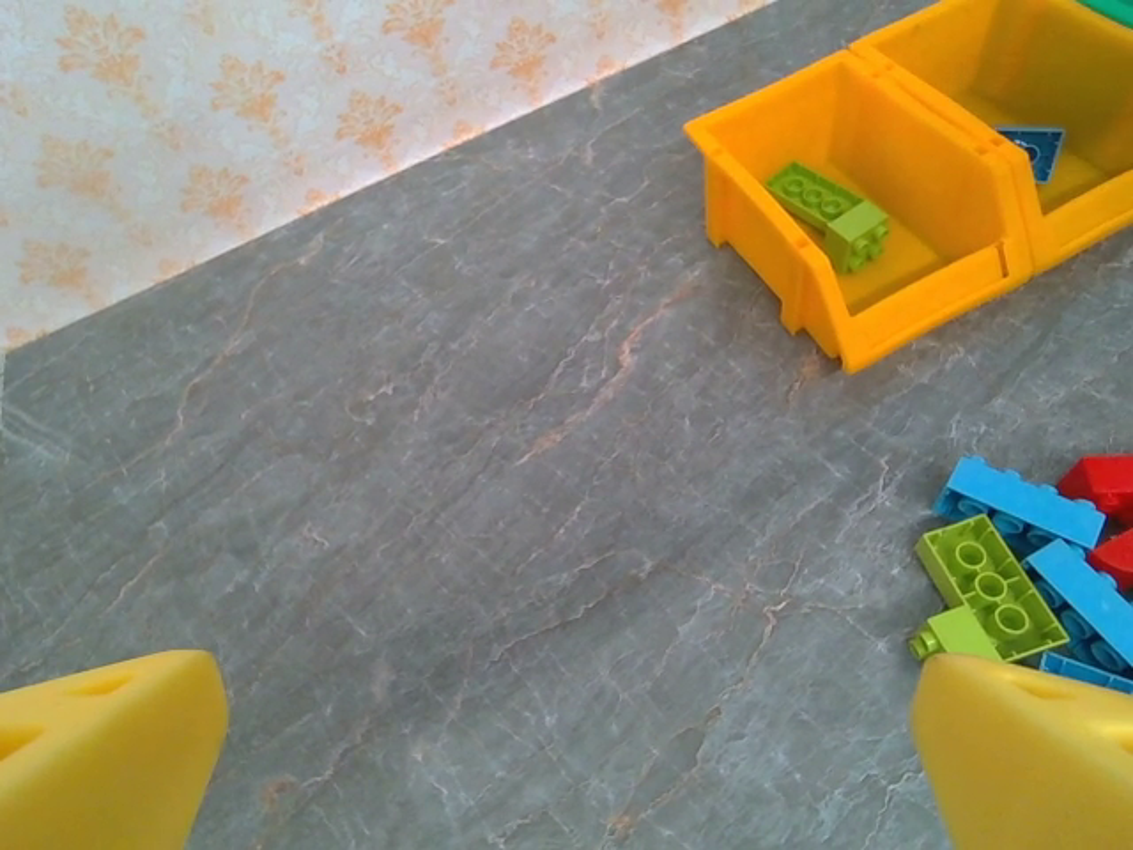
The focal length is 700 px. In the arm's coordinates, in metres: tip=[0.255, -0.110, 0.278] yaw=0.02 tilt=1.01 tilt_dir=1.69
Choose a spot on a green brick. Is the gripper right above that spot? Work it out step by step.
Green brick: pixel (965, 556)
Where the gripper would land: (670, 801)
Offset right in the picture ≈ 0.152 m
Offset up in the picture ≈ 0.103 m
Picture right, in the arm's axes = (cos(yaw), sin(yaw)) = (cos(0.02), sin(0.02)) = (1.000, 0.020)
Picture up, in the arm's axes = (-sin(yaw), cos(yaw)) = (-0.020, 1.000)
Move = offset right × picture right + offset up × picture up = 0.152 × (1.000, 0.020) + 0.103 × (-0.020, 1.000) = (0.150, 0.106) m
Target = tip + move = (0.255, -0.110) + (0.150, 0.106) = (0.405, -0.004) m
Length of the move = √(0.150² + 0.106²) = 0.184 m
Lined up (within 0.02 m)? 0.184 ≥ 0.02, so no
